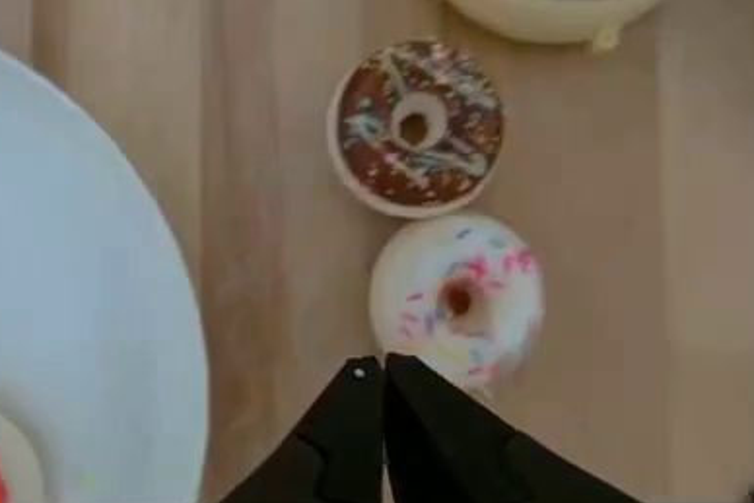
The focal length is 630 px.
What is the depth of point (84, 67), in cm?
17.6
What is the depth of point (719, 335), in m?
0.19
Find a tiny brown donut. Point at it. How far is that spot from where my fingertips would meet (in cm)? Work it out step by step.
Where the fingertips would meet: at (376, 371), depth: about 11.0 cm
Tiny brown donut: at (414, 121), depth: about 16.7 cm
Ahead = object depth - fingertip depth = 16.7 - 11.0 = 5.7 cm
Right of the fingertips: about 1.6 cm
Down from the fingertips: about -5.6 cm
Distance = sqrt(ahead^2 + right^2 + down^2) = sqrt(5.7^2 + 1.6^2 + (-5.6)^2) = 8.1 cm
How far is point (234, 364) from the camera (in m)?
0.18
